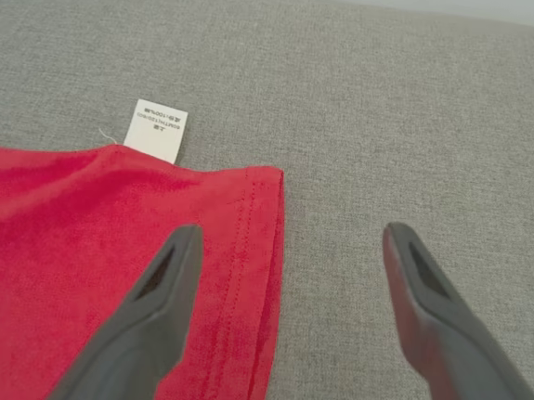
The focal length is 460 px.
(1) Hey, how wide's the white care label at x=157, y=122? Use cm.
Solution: 2.6 centimeters
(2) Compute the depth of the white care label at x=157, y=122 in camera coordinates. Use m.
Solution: 0.231 meters
